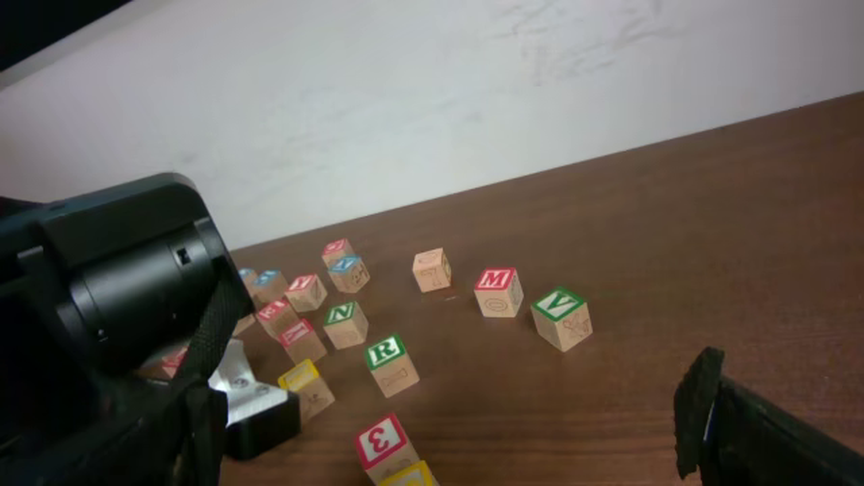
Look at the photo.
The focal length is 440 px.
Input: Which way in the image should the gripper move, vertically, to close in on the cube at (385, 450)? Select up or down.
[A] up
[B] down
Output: B
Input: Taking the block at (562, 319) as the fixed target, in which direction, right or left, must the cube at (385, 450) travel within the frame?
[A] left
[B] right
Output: B
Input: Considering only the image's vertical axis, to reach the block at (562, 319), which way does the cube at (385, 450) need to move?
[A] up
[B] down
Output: A
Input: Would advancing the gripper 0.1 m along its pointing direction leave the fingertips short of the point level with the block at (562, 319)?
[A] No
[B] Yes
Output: B
